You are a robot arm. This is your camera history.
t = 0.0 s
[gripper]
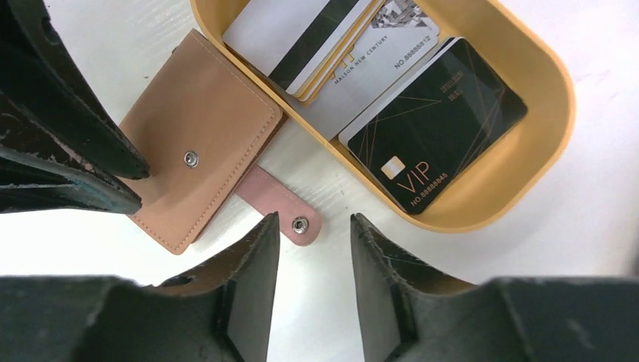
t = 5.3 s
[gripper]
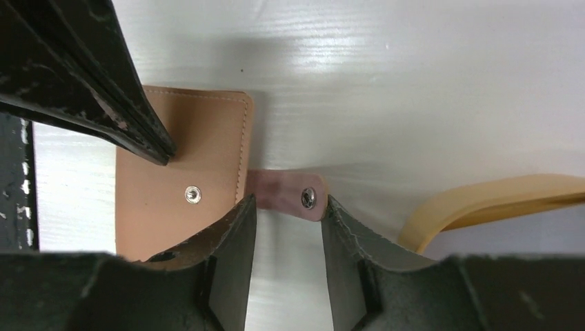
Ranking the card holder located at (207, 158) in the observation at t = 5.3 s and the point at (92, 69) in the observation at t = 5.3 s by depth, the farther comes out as the card holder located at (207, 158) in the observation at t = 5.3 s.
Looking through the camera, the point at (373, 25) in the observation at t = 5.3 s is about 143mm away.
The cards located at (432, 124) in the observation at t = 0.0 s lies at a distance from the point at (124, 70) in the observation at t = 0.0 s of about 184mm.
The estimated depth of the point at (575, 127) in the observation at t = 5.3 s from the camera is 130mm.
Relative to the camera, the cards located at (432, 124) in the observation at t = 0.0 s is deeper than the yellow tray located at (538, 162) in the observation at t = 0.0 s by 27mm.
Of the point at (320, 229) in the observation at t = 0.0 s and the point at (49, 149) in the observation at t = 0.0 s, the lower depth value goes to the point at (49, 149) in the observation at t = 0.0 s.
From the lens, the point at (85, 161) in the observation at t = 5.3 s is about 183mm away.
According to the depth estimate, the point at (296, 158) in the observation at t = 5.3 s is 157mm from the camera.
